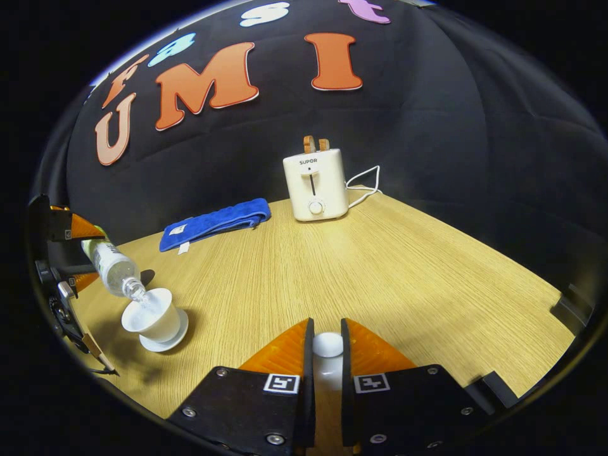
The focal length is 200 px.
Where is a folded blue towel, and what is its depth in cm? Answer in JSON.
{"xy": [215, 222], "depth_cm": 50.4}
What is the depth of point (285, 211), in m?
0.585
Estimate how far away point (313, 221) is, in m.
0.472
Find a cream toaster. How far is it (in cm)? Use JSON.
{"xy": [315, 183], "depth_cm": 42.0}
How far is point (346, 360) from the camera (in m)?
0.089
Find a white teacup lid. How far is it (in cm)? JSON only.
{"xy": [328, 347], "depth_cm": 11.0}
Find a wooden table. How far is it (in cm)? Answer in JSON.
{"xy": [399, 278], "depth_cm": 22.9}
